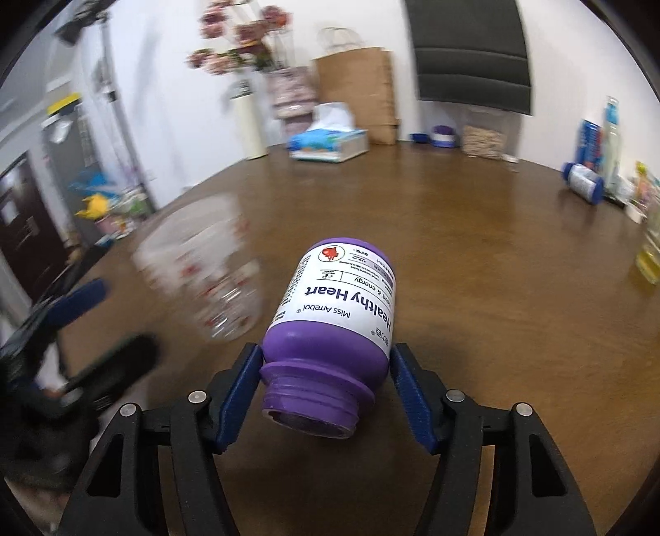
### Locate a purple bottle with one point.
x=334, y=326

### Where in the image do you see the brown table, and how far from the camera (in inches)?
x=495, y=289, 6.9 inches

